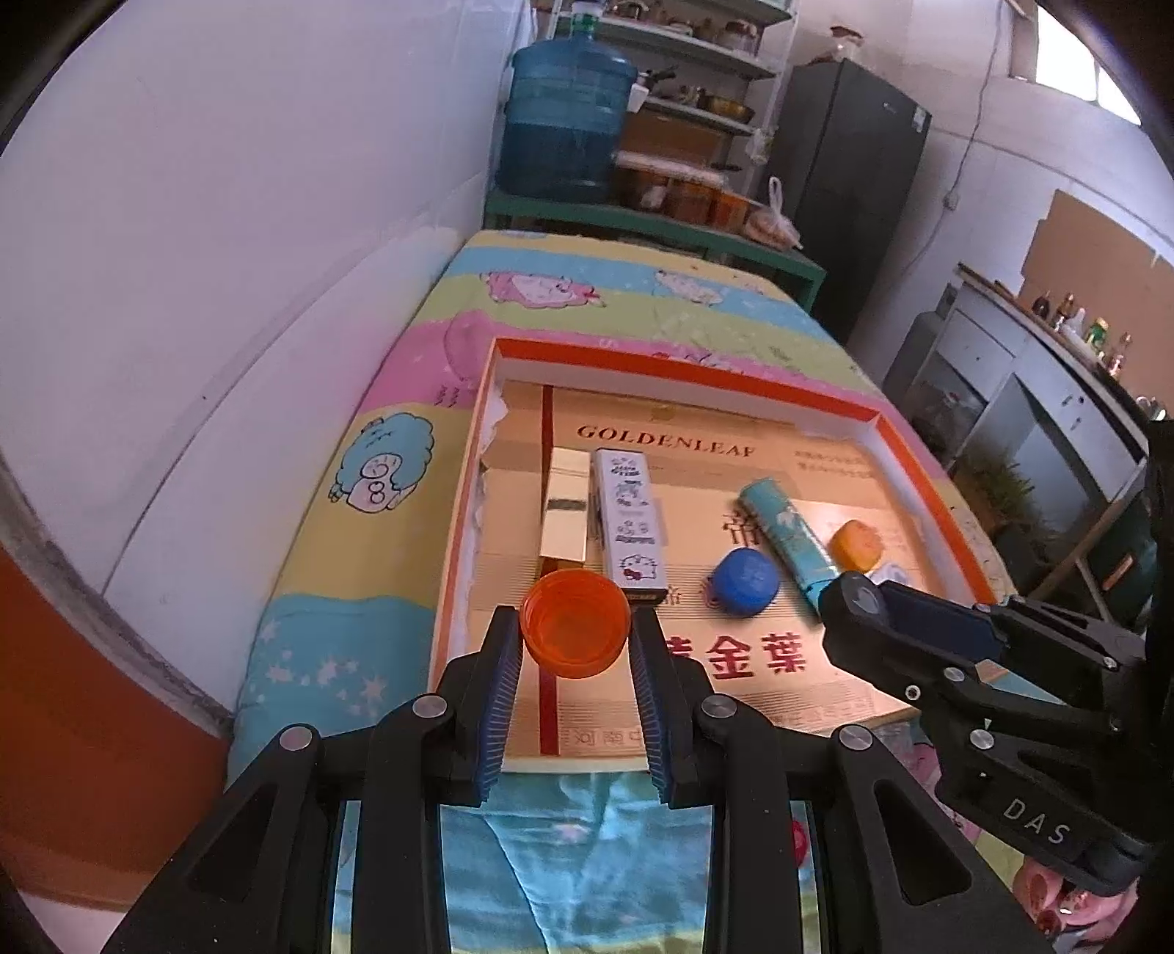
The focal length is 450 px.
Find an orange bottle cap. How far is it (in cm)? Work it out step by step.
Location: (575, 632)
Opposite edges: (575, 567), (575, 679)
Span in the image = 679 - 567 = 112 px
True span: about 3.2 cm
Depth = focal length * true span / span in the image = 450 * 3.2 / 112 = 12.9 cm
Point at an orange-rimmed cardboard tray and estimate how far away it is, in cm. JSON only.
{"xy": [682, 372], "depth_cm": 28.1}
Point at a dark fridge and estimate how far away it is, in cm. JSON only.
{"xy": [850, 183], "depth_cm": 136.4}
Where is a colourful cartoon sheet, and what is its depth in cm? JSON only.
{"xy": [410, 456], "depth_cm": 22.1}
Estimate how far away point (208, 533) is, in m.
0.115
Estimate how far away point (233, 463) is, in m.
0.129
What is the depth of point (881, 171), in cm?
128.2
